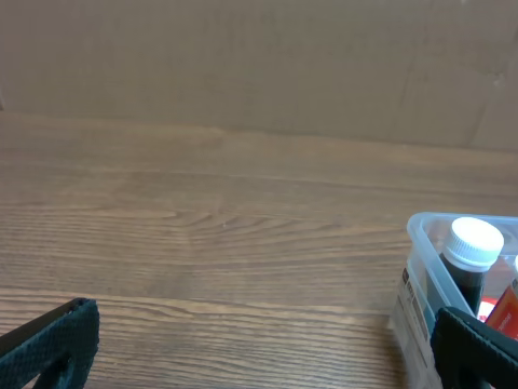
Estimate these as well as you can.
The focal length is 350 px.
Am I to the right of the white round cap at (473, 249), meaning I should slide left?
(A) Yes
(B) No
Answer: (B) No
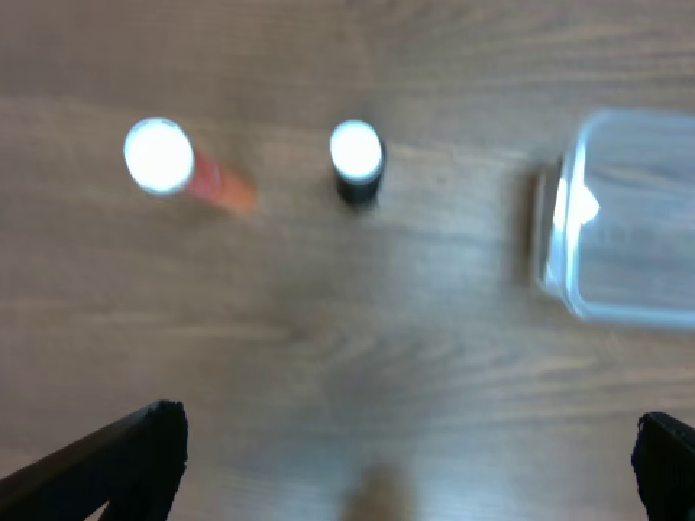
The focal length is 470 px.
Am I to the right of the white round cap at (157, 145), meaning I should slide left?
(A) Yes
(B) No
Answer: (A) Yes
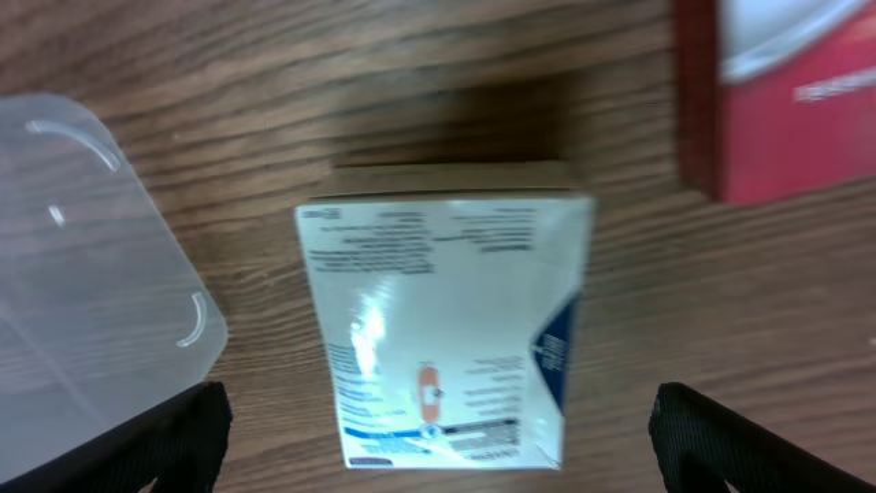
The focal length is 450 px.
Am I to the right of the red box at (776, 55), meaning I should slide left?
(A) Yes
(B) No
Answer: (B) No
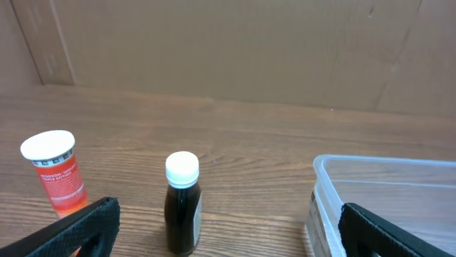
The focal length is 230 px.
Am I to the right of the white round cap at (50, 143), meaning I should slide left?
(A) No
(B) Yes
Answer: (B) Yes
